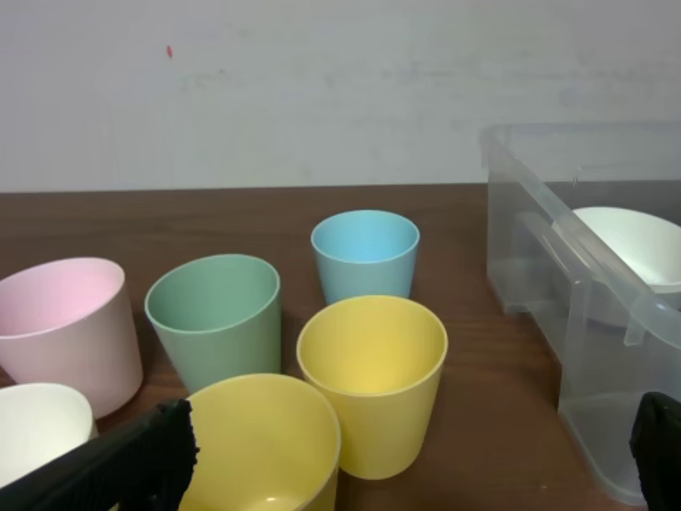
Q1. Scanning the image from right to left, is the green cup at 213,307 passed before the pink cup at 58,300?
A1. Yes.

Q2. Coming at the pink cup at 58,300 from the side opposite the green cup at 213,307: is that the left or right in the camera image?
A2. Left.

